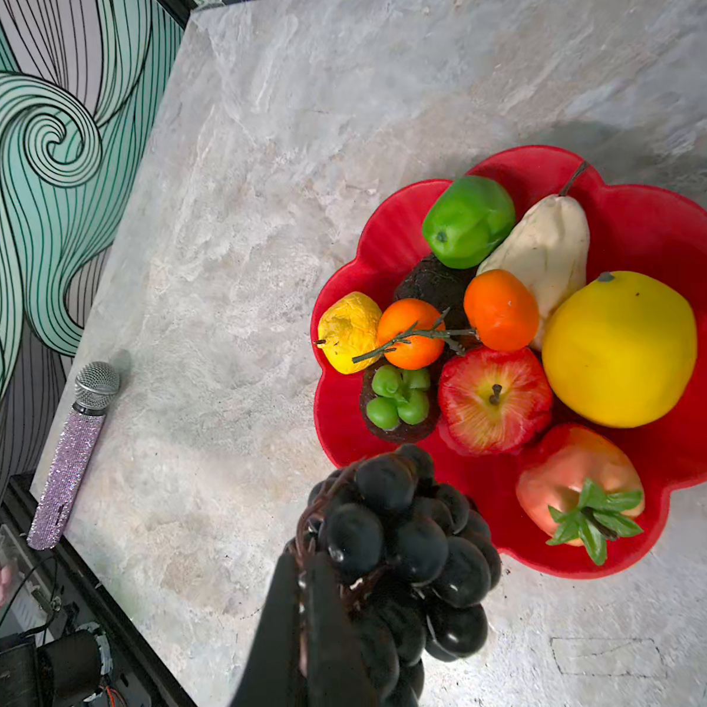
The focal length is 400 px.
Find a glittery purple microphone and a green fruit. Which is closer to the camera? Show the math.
Glittery purple microphone: at (80, 440), depth ≈ 50.0 cm
Green fruit: at (469, 219), depth ≈ 24.3 cm
Comparison: 24.3 < 50.0
Closer to the camera: green fruit
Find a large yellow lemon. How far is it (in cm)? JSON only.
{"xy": [619, 349], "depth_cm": 19.5}
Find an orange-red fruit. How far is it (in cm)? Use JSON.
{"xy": [578, 484], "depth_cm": 20.2}
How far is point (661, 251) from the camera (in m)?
0.225
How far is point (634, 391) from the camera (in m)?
0.199
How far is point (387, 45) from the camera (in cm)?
39.2
